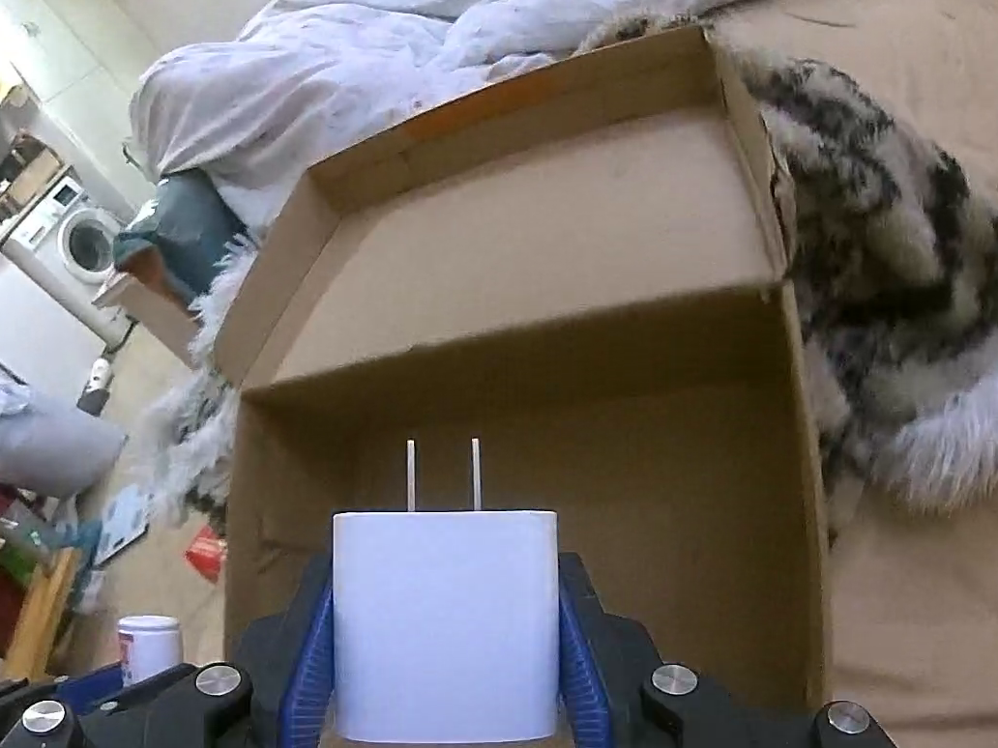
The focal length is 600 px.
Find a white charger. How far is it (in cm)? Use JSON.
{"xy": [444, 601], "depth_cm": 9.9}
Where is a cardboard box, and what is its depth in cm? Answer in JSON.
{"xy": [546, 265], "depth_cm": 25.8}
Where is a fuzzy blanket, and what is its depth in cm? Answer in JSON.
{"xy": [944, 330], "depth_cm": 24.3}
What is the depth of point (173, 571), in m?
1.324
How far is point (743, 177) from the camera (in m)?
0.232
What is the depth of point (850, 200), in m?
0.232
